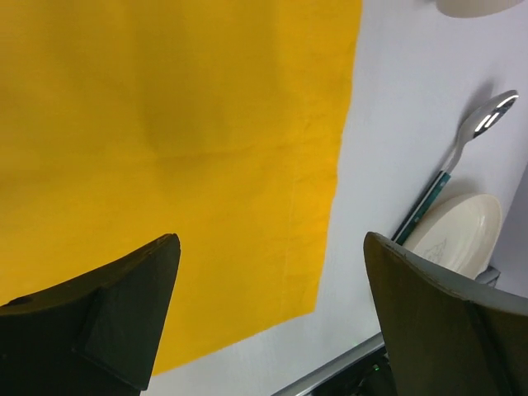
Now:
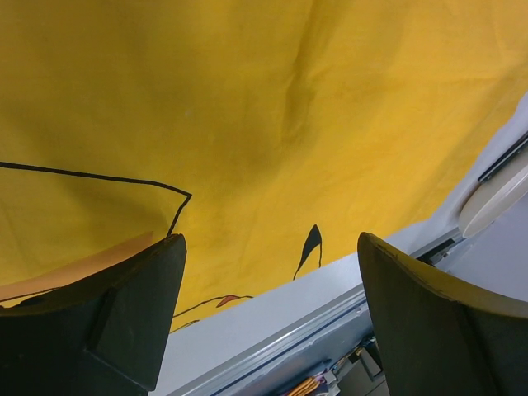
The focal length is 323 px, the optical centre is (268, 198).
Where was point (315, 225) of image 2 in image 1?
hidden
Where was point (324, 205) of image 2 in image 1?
hidden
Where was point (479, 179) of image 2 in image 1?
hidden
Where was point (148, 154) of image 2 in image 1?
out of view
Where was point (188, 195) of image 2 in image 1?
out of view
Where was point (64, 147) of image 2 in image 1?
out of view
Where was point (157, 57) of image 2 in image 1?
out of view
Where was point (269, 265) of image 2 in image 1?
out of view
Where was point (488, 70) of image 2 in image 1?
[212, 141]
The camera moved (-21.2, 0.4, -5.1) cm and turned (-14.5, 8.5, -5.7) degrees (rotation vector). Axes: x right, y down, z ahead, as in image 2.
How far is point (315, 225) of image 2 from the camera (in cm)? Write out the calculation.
Same point in image 1: hidden, so can't triangulate
Depth by eye ≈ 24.8 cm
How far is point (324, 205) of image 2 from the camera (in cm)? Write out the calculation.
Same point in image 1: hidden, so can't triangulate
Depth by eye ≈ 23.3 cm
